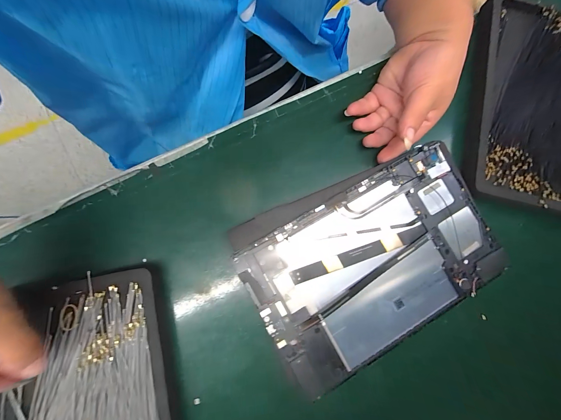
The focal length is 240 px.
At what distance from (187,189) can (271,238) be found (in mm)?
107

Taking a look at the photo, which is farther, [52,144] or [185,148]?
[52,144]

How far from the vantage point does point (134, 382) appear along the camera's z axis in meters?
0.21

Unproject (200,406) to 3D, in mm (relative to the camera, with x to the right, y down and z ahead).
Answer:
(-77, 189, 235)

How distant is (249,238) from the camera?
232 mm

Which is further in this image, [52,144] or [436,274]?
[52,144]

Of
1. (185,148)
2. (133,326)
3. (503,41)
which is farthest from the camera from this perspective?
(503,41)

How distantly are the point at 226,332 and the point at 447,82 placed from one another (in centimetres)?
32.1

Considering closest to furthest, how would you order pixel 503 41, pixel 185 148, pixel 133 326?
pixel 133 326
pixel 185 148
pixel 503 41

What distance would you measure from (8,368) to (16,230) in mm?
133

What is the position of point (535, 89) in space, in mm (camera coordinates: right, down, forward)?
(308, -146, 295)

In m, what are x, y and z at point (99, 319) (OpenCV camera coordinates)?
(-0.165, 0.099, 0.221)

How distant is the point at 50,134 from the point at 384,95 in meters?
1.24

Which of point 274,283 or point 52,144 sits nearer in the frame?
point 274,283

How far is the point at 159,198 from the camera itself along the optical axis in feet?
0.84

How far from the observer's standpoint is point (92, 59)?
0.17 metres

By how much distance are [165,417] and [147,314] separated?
8.9 cm

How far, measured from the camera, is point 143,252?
0.24 metres

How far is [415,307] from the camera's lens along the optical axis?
0.24 metres

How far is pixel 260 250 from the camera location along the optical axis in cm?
22.8

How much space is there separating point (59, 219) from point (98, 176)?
0.90 m

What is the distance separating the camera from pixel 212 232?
258mm

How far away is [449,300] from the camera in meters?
0.24
